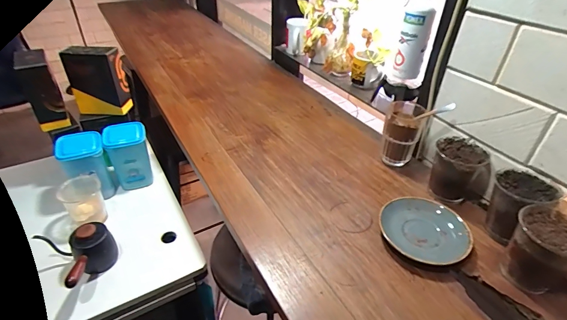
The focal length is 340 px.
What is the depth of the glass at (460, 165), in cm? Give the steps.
Endpoints: (460, 136), (460, 202)
Physical span ≈ 12.3 cm
Span in the image = 202 - 136 = 66 px
Depth = focal length * physical span / span in the image = 340 * 12.3 / 66 = 63.4 cm
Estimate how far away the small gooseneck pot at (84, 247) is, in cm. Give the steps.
Endpoints: (32, 237), (118, 257)
Physical span ≈ 17.3 cm
Span in the image = sqrt((118 - 32)^2 + (257 - 237)^2) = 88 px
Depth = focal length * physical span / span in the image = 340 * 17.3 / 88 = 66.8 cm
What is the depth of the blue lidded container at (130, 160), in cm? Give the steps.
Endpoints: (121, 123), (132, 190)
Physical span ≈ 17.4 cm
Span in the image = sqrt((132 - 121)^2 + (190 - 123)^2) = 68 px
Depth = focal length * physical span / span in the image = 340 * 17.4 / 68 = 87.0 cm
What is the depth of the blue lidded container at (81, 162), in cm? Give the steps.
Endpoints: (85, 131), (105, 199)
Physical span ≈ 17.2 cm
Span in the image = sqrt((105 - 85)^2 + (199 - 131)^2) = 71 px
Depth = focal length * physical span / span in the image = 340 * 17.2 / 71 = 82.4 cm
